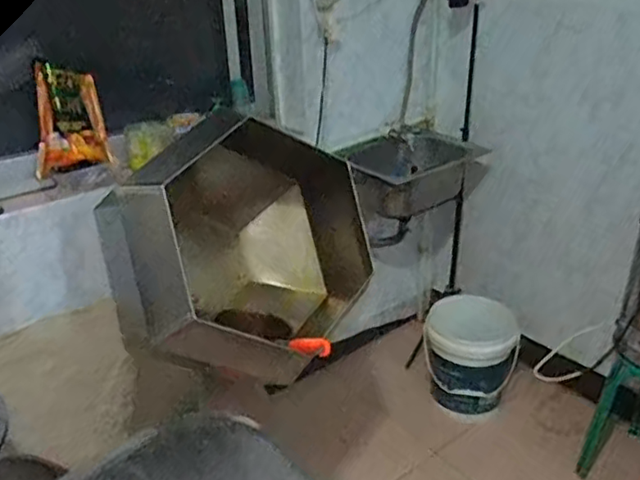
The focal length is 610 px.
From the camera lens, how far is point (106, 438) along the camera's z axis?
1.73 metres

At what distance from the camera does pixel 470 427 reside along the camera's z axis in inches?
80.40

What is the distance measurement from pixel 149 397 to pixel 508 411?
117.5cm

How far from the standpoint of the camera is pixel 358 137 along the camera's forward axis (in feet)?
6.84

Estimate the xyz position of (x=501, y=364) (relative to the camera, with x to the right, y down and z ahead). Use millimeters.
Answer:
(582, 399, 1976)

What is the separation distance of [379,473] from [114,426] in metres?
0.84

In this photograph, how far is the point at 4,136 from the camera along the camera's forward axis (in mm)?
1541

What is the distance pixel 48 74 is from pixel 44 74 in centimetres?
1.2

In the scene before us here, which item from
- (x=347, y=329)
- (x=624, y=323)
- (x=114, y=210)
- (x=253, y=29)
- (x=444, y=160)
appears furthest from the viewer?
(x=347, y=329)

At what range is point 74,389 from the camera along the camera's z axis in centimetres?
169.5

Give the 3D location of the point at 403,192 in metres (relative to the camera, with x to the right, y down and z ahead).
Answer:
(0.293, -0.168, 2.152)

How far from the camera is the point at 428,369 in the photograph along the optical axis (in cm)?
201.9

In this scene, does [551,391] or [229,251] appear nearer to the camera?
[229,251]

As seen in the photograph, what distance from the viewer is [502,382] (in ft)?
6.56

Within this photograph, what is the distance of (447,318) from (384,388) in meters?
0.42

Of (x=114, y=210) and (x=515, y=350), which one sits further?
(x=515, y=350)

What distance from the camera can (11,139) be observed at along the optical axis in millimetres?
1549

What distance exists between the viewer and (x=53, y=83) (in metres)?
1.55

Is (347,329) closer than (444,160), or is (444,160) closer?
(444,160)

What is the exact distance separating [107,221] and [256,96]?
1006 mm

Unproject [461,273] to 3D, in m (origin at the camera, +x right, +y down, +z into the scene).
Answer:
(0.582, 0.136, 2.524)

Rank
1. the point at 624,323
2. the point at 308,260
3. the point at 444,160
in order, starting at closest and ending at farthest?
the point at 308,260 < the point at 624,323 < the point at 444,160

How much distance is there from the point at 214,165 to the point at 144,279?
0.39 m
